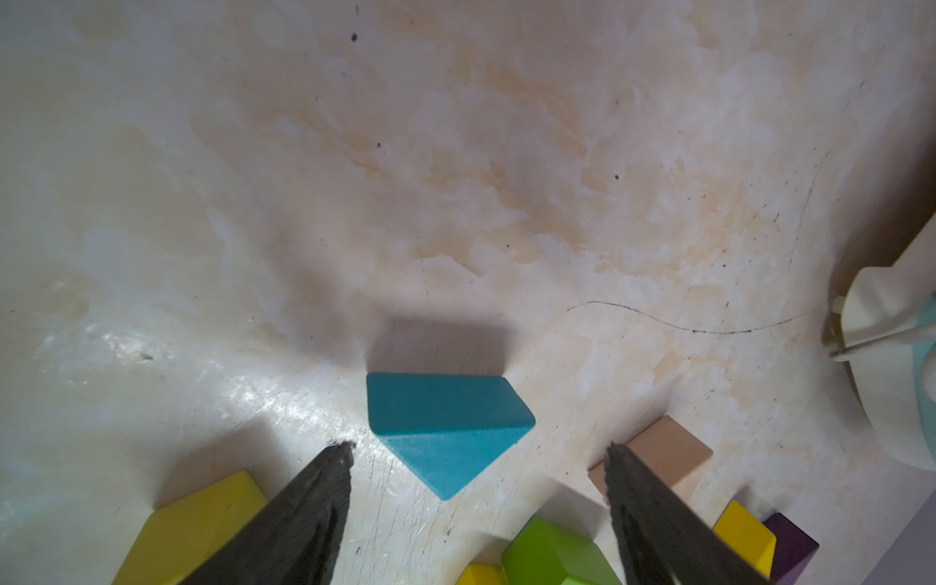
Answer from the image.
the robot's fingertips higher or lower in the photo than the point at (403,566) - Higher.
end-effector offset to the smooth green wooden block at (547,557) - Right by 3.7 cm / down by 9.4 cm / forward by 2.1 cm.
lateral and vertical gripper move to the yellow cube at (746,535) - Right by 19.8 cm / down by 17.1 cm.
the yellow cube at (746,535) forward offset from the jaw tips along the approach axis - 6.9 cm.
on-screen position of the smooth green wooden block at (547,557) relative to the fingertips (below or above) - Below.
